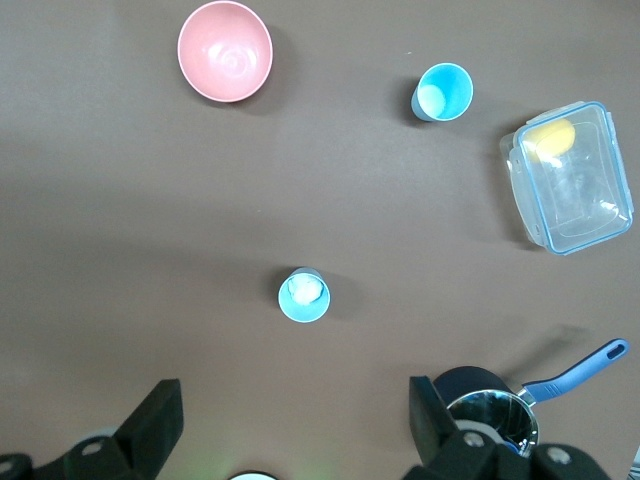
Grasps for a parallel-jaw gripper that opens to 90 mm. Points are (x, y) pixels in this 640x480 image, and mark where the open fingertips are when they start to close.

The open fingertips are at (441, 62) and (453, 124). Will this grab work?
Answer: Yes

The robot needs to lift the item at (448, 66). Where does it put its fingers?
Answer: [[425, 68], [453, 122]]

